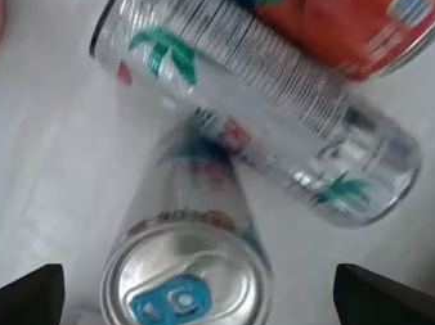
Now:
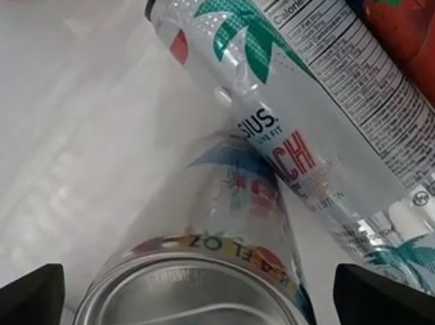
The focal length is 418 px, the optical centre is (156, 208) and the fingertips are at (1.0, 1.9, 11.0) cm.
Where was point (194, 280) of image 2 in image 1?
[175, 242]
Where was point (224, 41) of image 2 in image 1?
[158, 61]
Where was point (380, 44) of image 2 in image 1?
[277, 32]
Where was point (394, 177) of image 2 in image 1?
[313, 132]
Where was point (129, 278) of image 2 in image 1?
[130, 253]
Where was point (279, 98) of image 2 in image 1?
[211, 94]
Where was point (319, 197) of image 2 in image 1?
[263, 161]
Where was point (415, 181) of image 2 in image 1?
[329, 132]
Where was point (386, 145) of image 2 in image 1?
[300, 110]
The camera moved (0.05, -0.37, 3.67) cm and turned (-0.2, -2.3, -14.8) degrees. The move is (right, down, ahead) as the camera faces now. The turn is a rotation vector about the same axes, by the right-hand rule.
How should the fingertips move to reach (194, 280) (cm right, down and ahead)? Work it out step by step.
In image 1: (175, 242)
Lens distortion: small
Without the rotation = (175, 242) rotated by (0.2, 2.3, 14.8) degrees = (183, 247)
Shift in y = 247 − 280 = -33 px
Pixels from centre = 247 − 208 = 39 px
Depth = (focal length × move down − pixels from centre × move ahead) / shift = (418 × (-0.37) − 39 × 3.67) / (-33) = (-154.66 − 143.13) / (-33) = -297.79 / (-33) = 9.0 cm
Right of the camera = (x − centre x) × depth / focal length = (194 − 156) × 9.0 / 418 = 0.8 cm
Down from the camera = (y − centre y) × depth / focal length = (280 − 208) × 9.0 / 418 = 1.6 cm
From the fingertips = (right, down, depth) − fingertips = (0.8, 1.6, 9.0) − (1.0, 1.9, 11.0) = (-0.2, -0.3, -2.0) cm
Would the fingertips close on that exact spot? yes
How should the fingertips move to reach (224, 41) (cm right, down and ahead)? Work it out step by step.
In image 1: (158, 61)
Lens distortion: small
Without the rotation = (158, 61) rotated by (0.2, 2.3, 14.8) degrees = (212, 67)
Shift in y = 67 − 41 = 26 px
Pixels from centre = 67 − 208 = -141 px
Depth = (focal length × move down − pixels from centre × move ahead) / shift = (418 × (-0.37) − (-141) × 3.67) / 26 = (-154.66 − (-517.47)) / 26 = 362.81 / 26 = 14.0 cm
Right of the camera = (x − centre x) × depth / focal length = (224 − 156) × 14.0 / 418 = 2.3 cm
Down from the camera = (y − centre y) × depth / focal length = (41 − 208) × 14.0 / 418 = -5.6 cm
From the fingertips = (right, down, depth) − fingertips = (2.3, -5.6, 14.0) − (1.0, 1.9, 11.0) = (1.3, -7.5, 3.0) cm
Would the fingertips close on that exact spot? no
